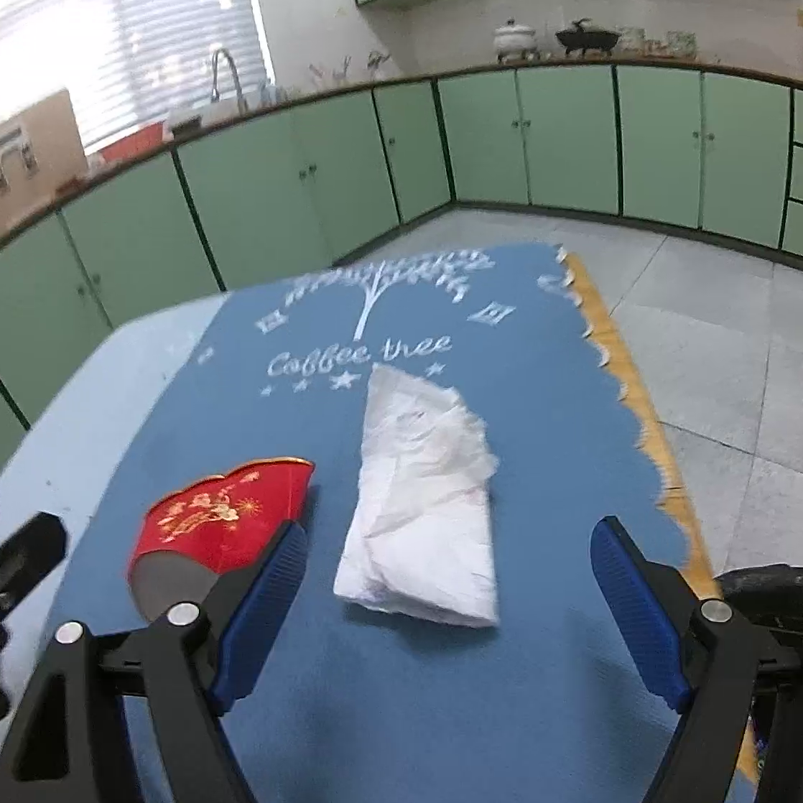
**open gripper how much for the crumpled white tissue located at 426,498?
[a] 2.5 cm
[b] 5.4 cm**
[b] 5.4 cm

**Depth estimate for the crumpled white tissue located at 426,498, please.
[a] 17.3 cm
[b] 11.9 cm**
[a] 17.3 cm

